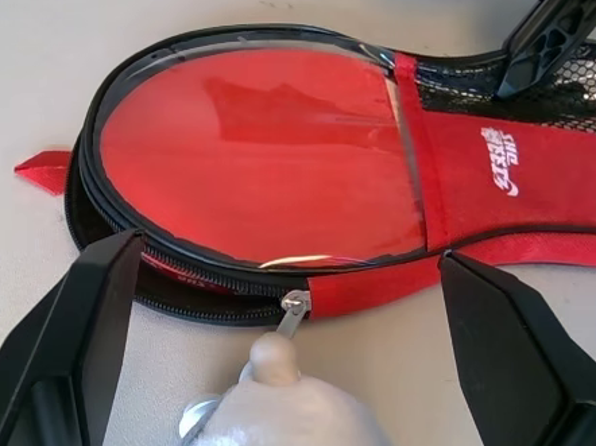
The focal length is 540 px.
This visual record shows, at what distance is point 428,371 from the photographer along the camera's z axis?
20.7cm

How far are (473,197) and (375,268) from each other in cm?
5.8

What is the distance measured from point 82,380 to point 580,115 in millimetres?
275

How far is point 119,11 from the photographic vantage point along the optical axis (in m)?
0.316

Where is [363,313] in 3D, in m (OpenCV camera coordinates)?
(0.026, 0.037, 0.219)

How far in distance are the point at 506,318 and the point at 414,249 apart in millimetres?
118

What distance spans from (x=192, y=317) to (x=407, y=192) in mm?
106

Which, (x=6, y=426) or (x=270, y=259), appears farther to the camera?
(x=270, y=259)

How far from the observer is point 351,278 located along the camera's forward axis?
0.206m

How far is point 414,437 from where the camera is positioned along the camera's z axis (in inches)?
7.57

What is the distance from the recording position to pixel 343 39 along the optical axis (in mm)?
283

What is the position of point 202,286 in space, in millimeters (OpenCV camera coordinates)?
(-37, 24, 203)

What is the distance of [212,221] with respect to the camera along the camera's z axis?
21.6cm

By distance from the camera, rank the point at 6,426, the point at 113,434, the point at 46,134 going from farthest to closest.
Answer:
the point at 46,134, the point at 113,434, the point at 6,426

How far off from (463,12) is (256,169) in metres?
0.209

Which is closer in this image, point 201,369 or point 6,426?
point 6,426

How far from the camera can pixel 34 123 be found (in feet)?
0.832

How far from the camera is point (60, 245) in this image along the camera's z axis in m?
0.216

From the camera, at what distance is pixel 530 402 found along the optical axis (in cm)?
8.9

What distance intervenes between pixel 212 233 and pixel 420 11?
230 millimetres

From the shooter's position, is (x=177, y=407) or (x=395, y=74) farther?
(x=395, y=74)

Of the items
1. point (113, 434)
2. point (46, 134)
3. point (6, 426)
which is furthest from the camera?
point (46, 134)

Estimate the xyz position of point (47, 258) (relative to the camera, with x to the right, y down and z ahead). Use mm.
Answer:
(-103, 14, 211)
